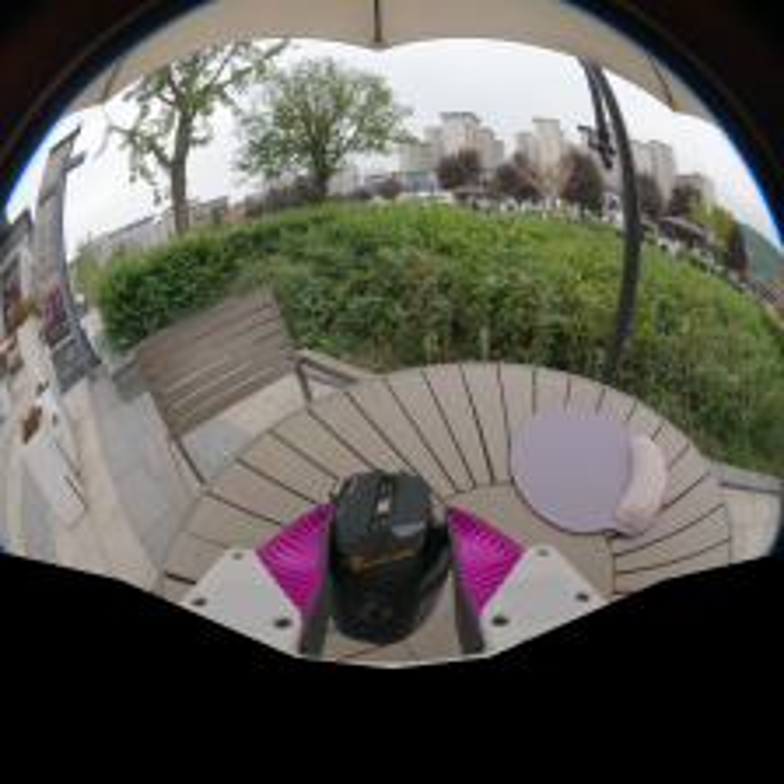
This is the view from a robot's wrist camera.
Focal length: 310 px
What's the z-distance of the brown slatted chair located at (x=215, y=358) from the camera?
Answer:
approximately 78.3 cm
